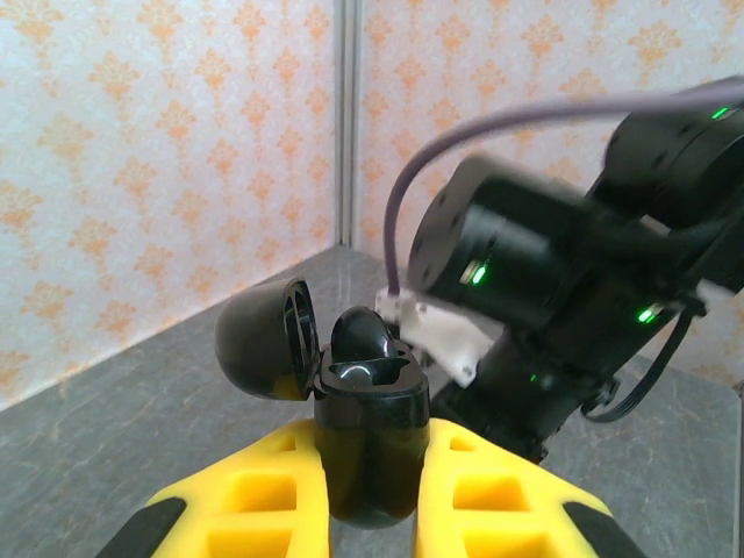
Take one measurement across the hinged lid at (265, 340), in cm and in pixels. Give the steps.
Actual size ~ 2.0 cm
Edge pixels: (257, 286), (275, 399)
Apparent size = sqrt((275 - 257)**2 + (399 - 286)**2) = 114 px
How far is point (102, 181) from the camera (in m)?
0.573
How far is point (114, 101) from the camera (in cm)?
55.5
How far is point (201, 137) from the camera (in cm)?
66.5
